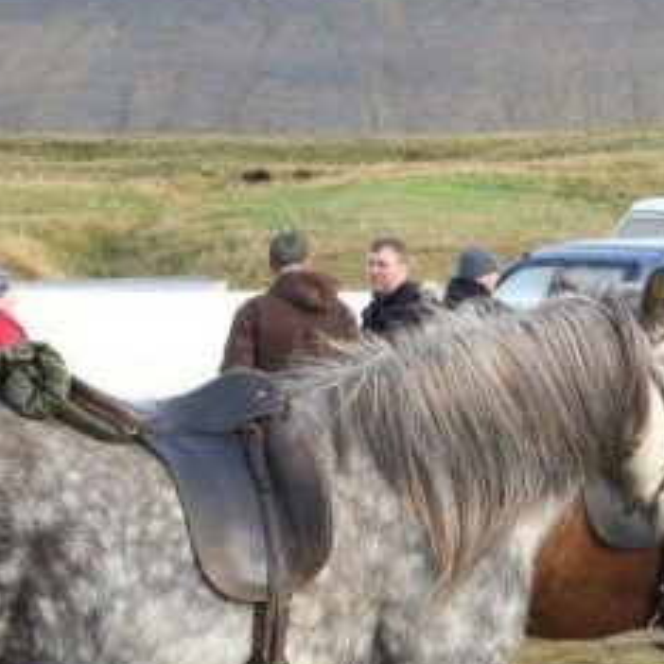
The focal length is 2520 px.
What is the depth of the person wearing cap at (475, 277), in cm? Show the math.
Endpoints: (471, 246), (471, 301)
Actual size ≈ 23.0 cm
Size in the image = 301 - 246 = 55 px
Distance = focal length · actual size / size in the image = 2520 · 23.0 / 55 = 1053.8 cm
